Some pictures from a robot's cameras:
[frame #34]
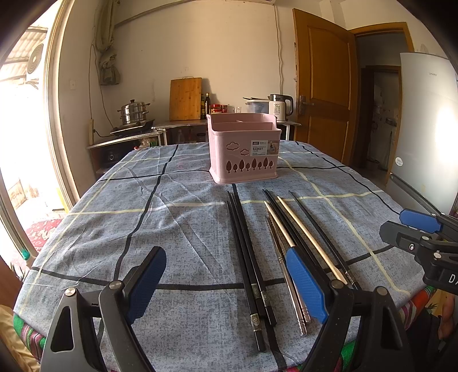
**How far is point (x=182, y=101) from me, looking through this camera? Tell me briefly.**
I'd estimate 1.470 m.

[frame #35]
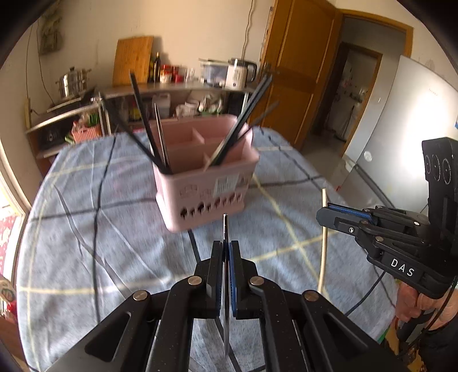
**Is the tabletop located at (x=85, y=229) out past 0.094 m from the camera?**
yep

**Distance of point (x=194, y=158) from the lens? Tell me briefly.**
Around 0.242 m.

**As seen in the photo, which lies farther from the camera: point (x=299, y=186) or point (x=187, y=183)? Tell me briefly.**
I'd go with point (x=299, y=186).

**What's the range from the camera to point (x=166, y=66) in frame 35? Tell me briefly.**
Roughly 1.078 m from the viewpoint.

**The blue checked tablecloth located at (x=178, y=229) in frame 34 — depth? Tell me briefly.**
Close to 0.243 m.

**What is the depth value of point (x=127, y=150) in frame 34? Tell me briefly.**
I'd say 1.353 m.

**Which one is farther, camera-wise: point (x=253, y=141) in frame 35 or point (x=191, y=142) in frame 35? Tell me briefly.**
Point (x=253, y=141) in frame 35 sits farther back.

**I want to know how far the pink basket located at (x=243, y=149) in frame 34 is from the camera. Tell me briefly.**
Around 0.345 m.

